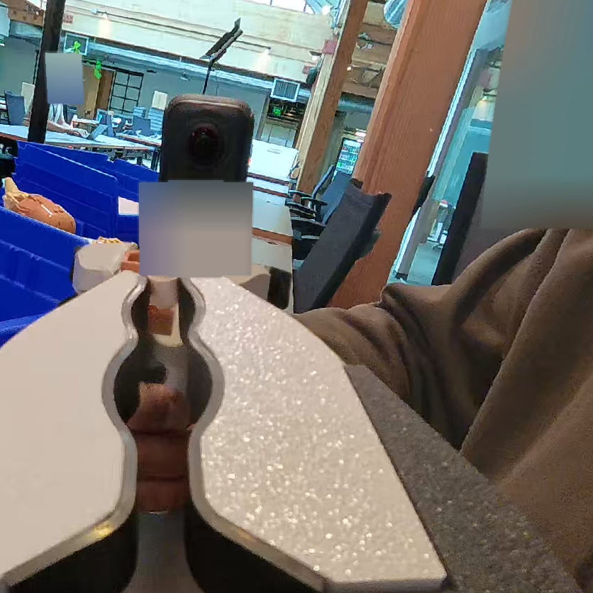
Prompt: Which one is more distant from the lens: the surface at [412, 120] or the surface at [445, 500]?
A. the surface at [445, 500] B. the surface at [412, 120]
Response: B

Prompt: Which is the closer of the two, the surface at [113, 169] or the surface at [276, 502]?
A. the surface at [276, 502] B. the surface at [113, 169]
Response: A

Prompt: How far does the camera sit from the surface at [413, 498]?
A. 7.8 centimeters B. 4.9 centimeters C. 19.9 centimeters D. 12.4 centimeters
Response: A

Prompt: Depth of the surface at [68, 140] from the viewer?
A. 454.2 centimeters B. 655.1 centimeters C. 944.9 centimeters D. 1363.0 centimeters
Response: A

